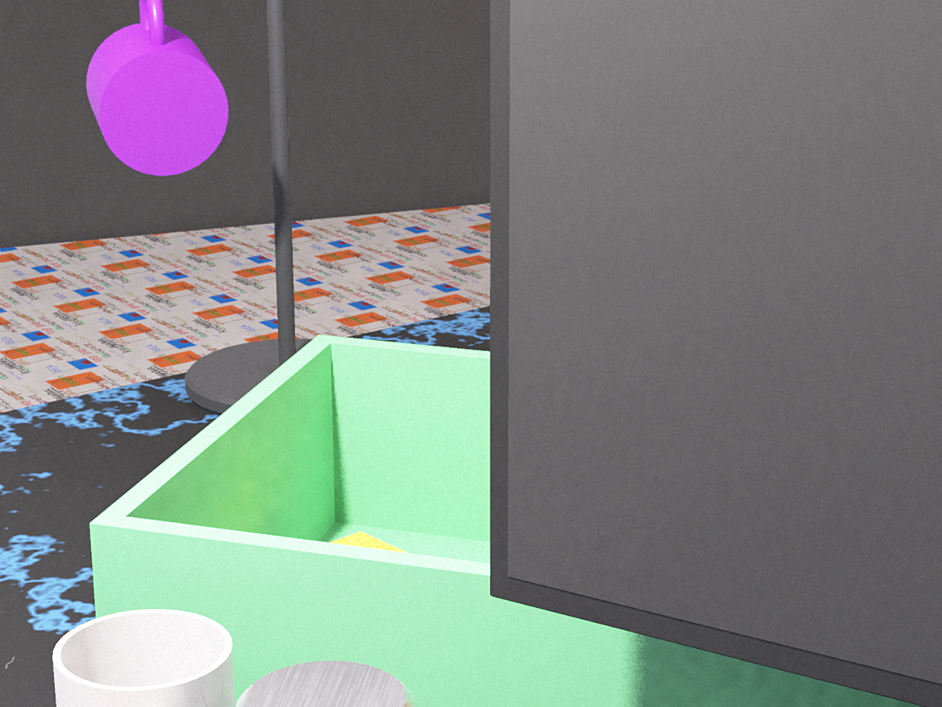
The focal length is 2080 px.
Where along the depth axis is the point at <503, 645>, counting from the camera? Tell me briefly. 94.5 centimeters, roughly.
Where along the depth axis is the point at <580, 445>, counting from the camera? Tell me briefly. 83.0 centimeters, roughly.
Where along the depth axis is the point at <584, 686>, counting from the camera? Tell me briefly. 93.9 centimeters, roughly.
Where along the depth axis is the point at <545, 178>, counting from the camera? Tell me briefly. 80.4 centimeters, roughly.
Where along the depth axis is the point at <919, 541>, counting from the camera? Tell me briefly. 76.5 centimeters, roughly.
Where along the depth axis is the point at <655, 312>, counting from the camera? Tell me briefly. 79.5 centimeters, roughly.
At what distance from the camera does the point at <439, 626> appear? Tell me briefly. Around 95.2 centimeters.
